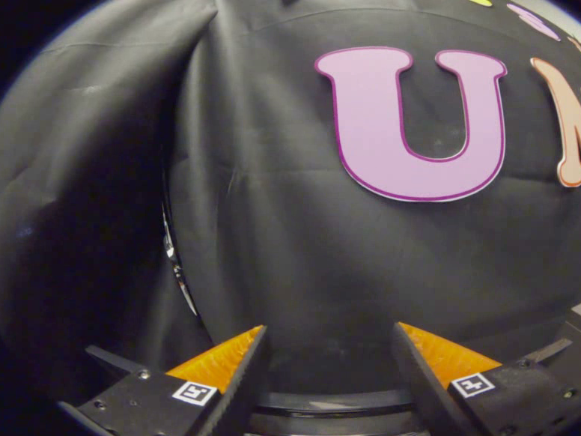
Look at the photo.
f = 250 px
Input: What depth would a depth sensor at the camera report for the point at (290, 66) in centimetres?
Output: approx. 34.0cm
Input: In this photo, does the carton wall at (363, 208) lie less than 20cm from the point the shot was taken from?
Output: not in the image
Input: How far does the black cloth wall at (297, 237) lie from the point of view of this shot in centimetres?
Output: approx. 37.5cm
